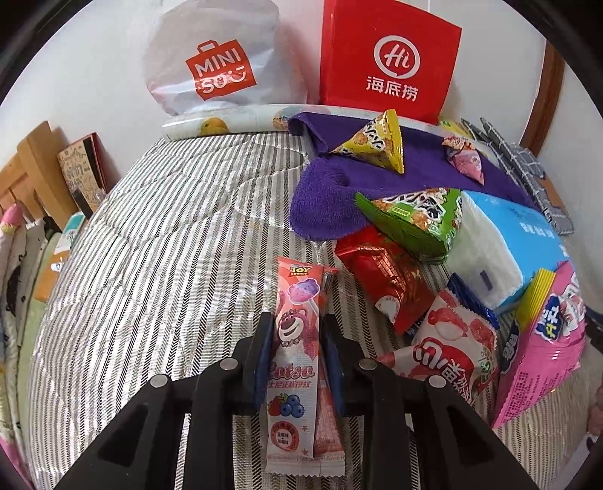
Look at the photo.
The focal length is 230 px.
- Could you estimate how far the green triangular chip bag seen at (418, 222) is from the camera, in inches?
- That's 4.3 in.
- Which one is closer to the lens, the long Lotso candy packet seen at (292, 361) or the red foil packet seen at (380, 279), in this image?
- the long Lotso candy packet
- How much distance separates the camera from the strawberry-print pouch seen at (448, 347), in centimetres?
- About 8.9 cm.
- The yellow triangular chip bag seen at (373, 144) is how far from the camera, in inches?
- About 8.8 in from the camera.
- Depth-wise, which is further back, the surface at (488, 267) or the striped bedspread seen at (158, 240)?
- The striped bedspread seen at (158, 240), I'd say.
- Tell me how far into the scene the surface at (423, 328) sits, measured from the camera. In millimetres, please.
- Around 103 mm.
